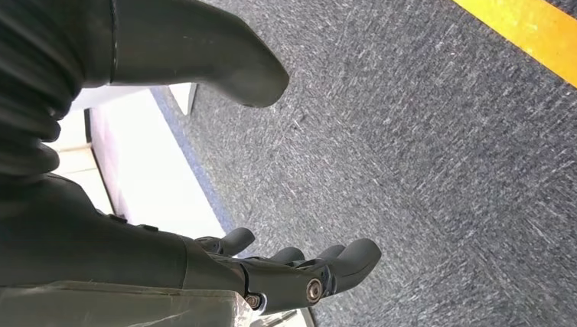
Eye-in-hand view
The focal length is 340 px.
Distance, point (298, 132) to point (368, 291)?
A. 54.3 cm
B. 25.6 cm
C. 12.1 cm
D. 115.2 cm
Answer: A
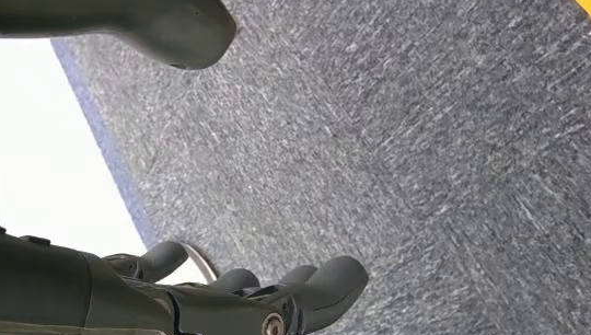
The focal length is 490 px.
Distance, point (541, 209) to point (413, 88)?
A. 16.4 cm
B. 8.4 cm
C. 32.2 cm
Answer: A
